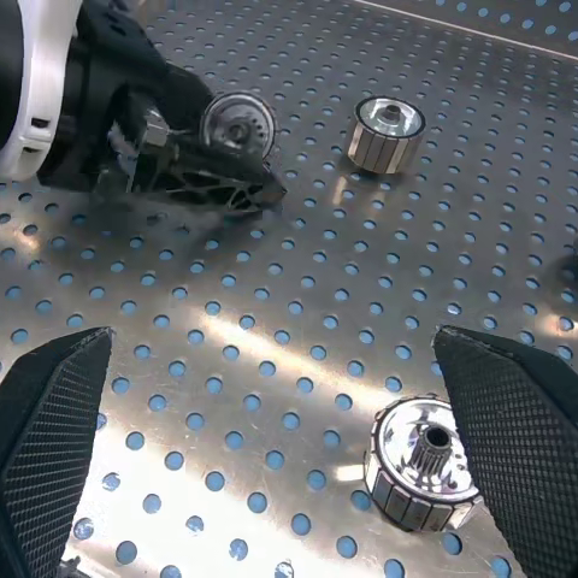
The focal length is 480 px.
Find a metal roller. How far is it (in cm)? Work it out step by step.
Pixel: (388, 127)
Opposite edges: (376, 173), (395, 99)
Size in pixels = √((395 - 376)² + (173 - 99)²) = 76 px
Actual size ≈ 4.0 cm
Depth = focal length × actual size / size in pixels = 480 × 4.0 / 76 = 25.3 cm
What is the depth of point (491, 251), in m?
0.23
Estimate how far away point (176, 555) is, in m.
0.15
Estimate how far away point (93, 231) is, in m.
0.22
